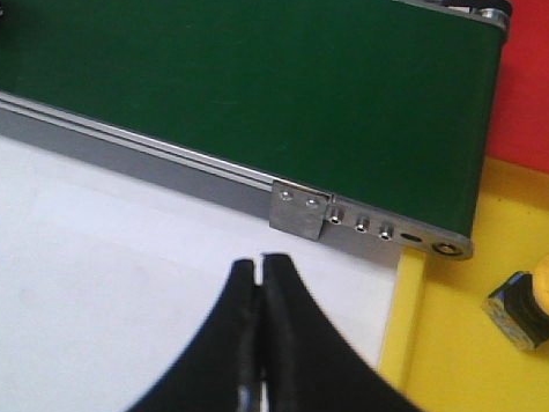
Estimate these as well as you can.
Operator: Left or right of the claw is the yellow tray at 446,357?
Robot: Right.
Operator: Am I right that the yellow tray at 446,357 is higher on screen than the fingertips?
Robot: No.
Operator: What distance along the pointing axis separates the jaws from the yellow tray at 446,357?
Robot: 7.1 inches.
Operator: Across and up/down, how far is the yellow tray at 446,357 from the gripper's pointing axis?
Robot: 4.3 inches to the right, then 6.6 inches down.
